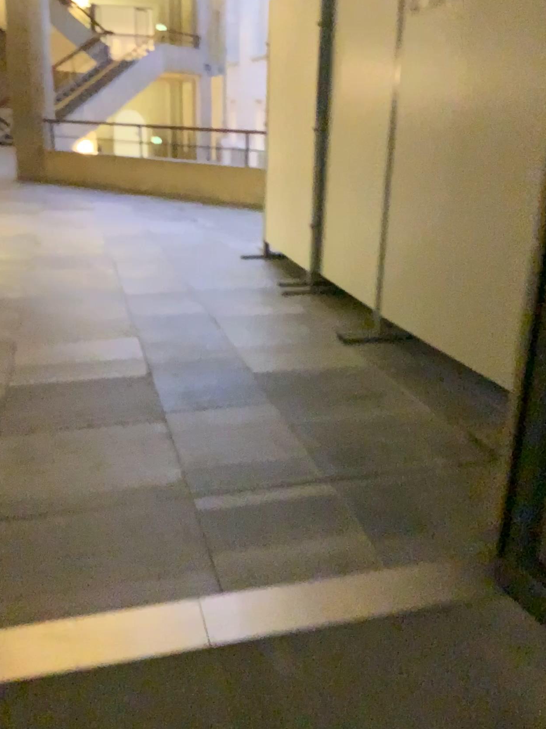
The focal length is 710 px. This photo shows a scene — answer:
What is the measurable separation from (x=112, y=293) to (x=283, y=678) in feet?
11.0

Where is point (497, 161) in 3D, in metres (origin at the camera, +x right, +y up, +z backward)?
(0.86, 0.78, -2.66)

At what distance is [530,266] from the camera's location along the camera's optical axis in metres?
1.80

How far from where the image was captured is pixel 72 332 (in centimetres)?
372

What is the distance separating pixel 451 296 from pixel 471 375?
0.36m

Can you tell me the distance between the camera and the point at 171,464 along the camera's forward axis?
7.84 feet

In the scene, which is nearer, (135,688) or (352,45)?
(135,688)

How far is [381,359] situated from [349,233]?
3.14 ft

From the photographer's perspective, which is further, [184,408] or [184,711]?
[184,408]

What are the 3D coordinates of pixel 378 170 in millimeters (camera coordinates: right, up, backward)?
(551, 1008, -3642)

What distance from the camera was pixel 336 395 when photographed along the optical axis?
3.02m

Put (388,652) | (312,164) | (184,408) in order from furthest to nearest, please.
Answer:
(312,164), (184,408), (388,652)

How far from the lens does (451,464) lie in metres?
2.44

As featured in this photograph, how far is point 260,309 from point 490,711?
303 centimetres

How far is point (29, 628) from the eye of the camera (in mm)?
1643

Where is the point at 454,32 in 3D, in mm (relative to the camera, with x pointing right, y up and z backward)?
(750, 1370, -2860)

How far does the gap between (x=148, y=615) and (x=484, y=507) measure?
1.06 meters

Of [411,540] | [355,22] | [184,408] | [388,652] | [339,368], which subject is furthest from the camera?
[355,22]

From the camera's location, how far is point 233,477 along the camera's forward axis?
2.32 meters

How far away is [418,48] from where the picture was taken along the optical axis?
315cm

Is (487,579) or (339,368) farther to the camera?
(339,368)

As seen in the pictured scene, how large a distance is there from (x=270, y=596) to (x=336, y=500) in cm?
53

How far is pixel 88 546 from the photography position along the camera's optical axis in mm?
1940
